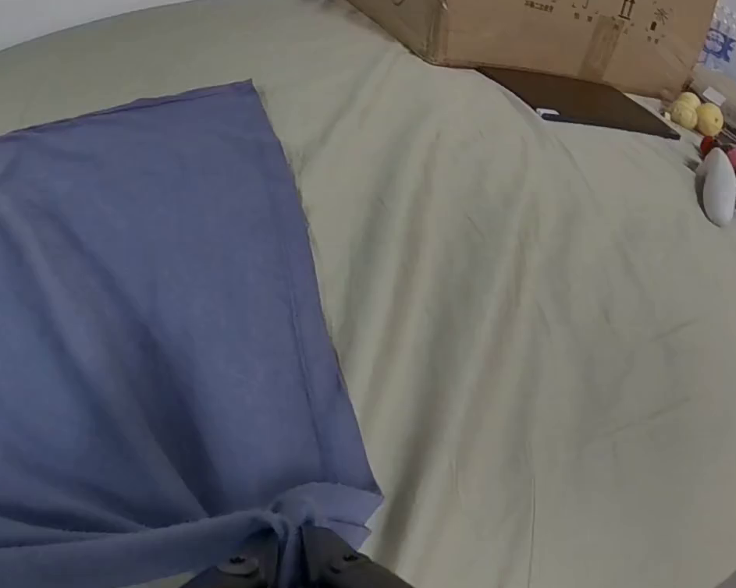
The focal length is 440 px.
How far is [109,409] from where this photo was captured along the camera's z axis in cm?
18.1

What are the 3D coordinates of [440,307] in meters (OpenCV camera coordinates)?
(0.041, 0.007, 0.250)

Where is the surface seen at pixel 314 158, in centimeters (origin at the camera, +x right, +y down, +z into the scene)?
(-4.0, -10.8, 34.2)

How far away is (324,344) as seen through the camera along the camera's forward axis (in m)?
0.224

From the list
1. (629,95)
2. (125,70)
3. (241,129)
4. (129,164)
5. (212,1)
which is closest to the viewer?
(129,164)

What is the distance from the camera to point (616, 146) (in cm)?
44.9

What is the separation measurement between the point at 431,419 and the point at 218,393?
102 mm

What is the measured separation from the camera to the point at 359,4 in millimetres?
772

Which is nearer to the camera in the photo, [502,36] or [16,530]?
[16,530]

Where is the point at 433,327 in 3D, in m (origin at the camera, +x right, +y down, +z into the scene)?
(0.036, 0.018, 0.240)

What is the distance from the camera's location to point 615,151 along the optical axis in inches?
17.18

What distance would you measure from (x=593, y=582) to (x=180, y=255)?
0.938 ft

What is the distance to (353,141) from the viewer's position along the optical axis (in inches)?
14.37

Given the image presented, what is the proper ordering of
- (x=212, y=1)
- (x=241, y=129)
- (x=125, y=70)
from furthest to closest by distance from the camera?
(x=212, y=1)
(x=125, y=70)
(x=241, y=129)

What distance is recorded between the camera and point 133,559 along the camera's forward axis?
134 mm

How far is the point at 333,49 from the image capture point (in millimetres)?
548

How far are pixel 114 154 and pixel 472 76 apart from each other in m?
0.427

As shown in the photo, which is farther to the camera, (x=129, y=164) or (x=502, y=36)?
(x=502, y=36)

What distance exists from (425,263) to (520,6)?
47.1 cm

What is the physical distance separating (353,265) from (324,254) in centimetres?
1.9

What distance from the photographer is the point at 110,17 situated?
768 mm

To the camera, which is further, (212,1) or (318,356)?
(212,1)

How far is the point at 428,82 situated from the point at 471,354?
0.377 metres
